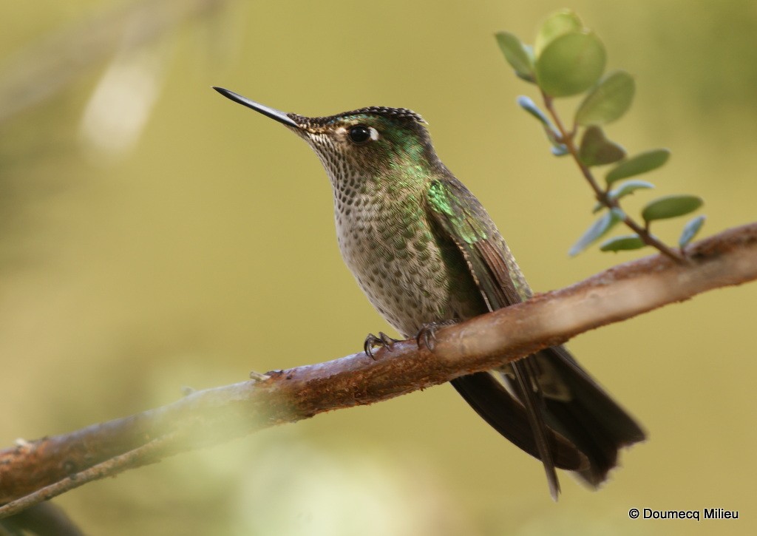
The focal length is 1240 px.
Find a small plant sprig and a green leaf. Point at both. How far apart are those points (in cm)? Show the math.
Small plant sprig: at (598, 107), depth ~ 22.1 cm
Green leaf: at (571, 63), depth ~ 21.9 cm
Offset in the image plane ~ 0.9 cm
Depth offset = 22.1 - 21.9 = 0.2 cm
Distance = sqrt(offset in the image plane**2 + depth offset**2) = sqrt(0.9**2 + 0.2**2) = 0.9 cm
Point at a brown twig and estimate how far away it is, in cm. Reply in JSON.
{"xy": [603, 193], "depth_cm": 21.7}
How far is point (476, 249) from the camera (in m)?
0.316
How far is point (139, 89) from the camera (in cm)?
31.3
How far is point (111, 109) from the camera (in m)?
0.303
